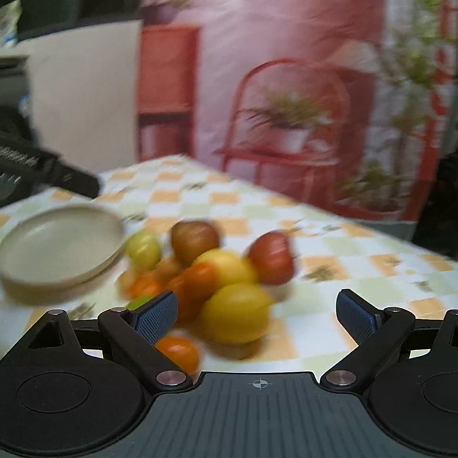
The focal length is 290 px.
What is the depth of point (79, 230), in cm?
37.9
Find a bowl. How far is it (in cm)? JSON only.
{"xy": [58, 249], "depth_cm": 33.4}
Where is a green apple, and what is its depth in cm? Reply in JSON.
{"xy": [143, 249], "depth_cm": 31.5}
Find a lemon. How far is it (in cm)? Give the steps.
Pixel: (235, 313)
Edges: (202, 307), (269, 319)
Size in pixels = sqrt((269 - 202)**2 + (319 - 307)**2) = 68 px
Physical size ~ 6.0 cm
Depth = focal length * physical size / size in pixels = 290 * 6.0 / 68 = 25.6 cm
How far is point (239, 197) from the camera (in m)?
0.560
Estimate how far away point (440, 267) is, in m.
0.408
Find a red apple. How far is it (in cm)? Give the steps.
Pixel: (272, 253)
Edges: (261, 235), (285, 283)
Size in pixels = sqrt((285 - 261)**2 + (283 - 235)**2) = 54 px
Physical size ~ 6.0 cm
Depth = focal length * physical size / size in pixels = 290 * 6.0 / 54 = 32.2 cm
